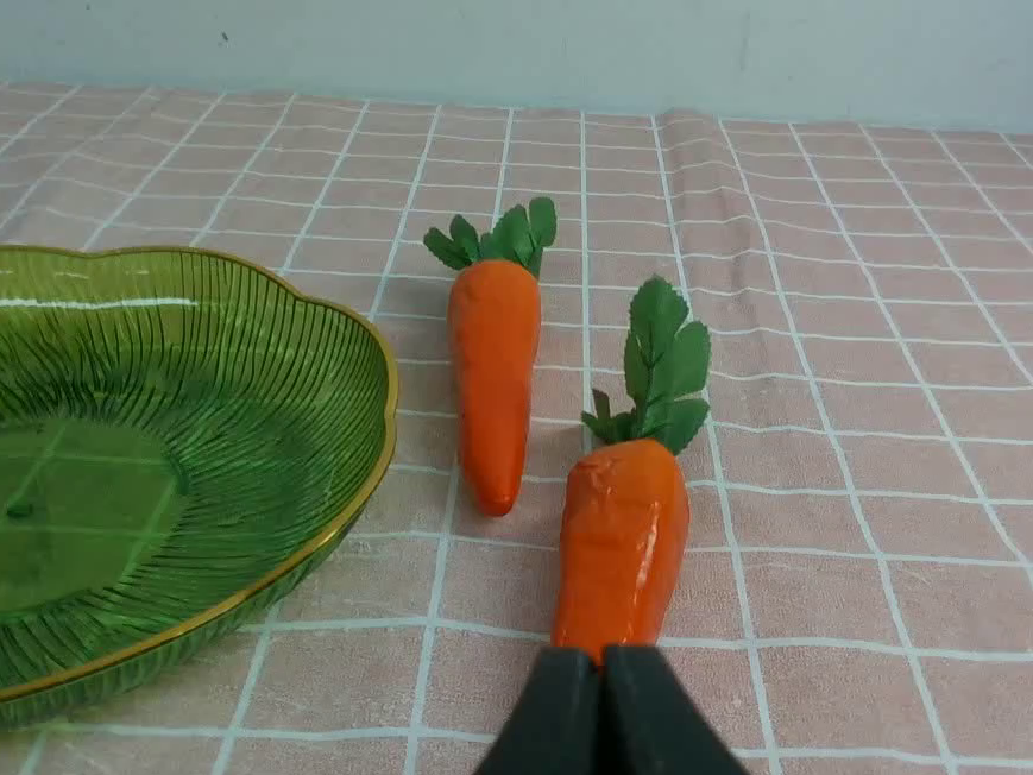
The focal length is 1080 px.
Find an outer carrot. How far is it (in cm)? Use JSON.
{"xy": [628, 497], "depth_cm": 31.9}
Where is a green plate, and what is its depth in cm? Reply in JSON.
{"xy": [89, 426], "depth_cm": 39.2}
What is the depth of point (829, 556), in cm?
35.5
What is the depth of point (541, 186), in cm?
61.8
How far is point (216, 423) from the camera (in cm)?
39.5
